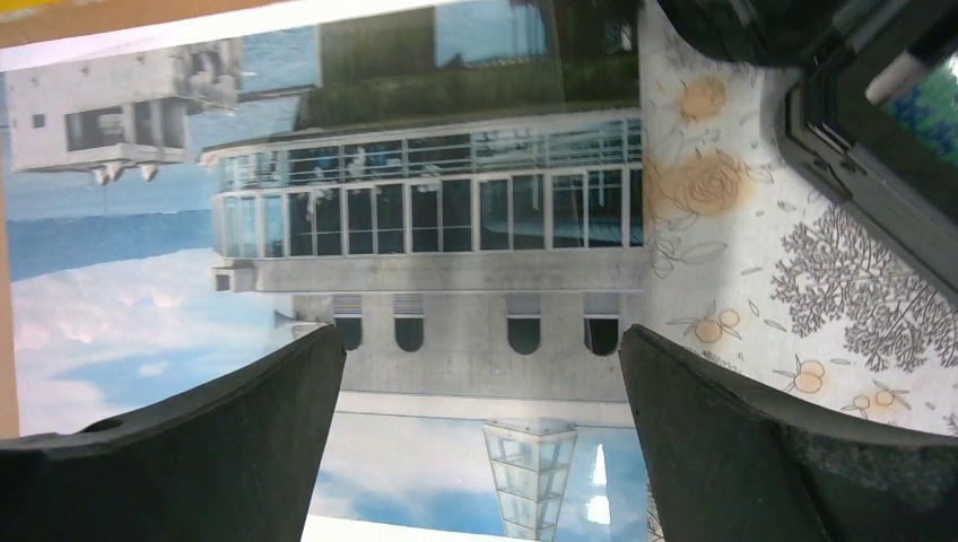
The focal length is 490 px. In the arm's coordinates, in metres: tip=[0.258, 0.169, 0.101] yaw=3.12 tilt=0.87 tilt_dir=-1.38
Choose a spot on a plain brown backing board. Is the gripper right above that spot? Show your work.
Plain brown backing board: pixel (81, 23)
Spot straight below the gripper: (529, 307)
Offset right in the picture ≈ -0.273 m
Offset up in the picture ≈ 0.169 m
Picture right, in the arm's axes = (cos(yaw), sin(yaw)) = (cos(3.12), sin(3.12)) = (-1.000, 0.022)
Picture up, in the arm's axes = (-sin(yaw), cos(yaw)) = (-0.022, -1.000)
Move = offset right * picture right + offset up * picture up = -0.273 * (-1.000, 0.022) + 0.169 * (-0.022, -1.000) = (0.269, -0.175) m
New position = tip + move = (0.258, 0.169) + (0.269, -0.175) = (0.527, -0.006) m
Length of the move = sqrt(0.269^2 + (-0.175)^2) = 0.321 m
Lined up (within 0.02 m)? 0.321 >= 0.02, so no
